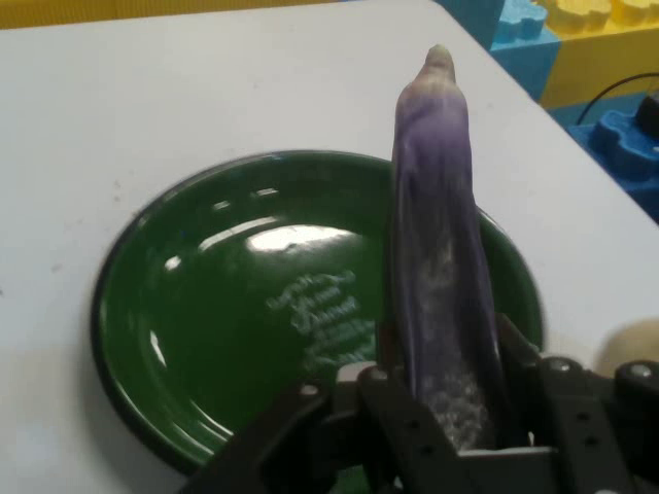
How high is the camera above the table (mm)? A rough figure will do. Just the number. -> 275
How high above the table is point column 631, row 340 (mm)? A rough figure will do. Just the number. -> 68
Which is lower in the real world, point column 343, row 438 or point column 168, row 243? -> point column 168, row 243
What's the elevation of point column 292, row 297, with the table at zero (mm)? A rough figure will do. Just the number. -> 0
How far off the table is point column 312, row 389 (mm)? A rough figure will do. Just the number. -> 153
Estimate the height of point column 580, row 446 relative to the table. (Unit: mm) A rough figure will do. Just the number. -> 180
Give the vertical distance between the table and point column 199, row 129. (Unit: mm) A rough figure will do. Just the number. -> 0
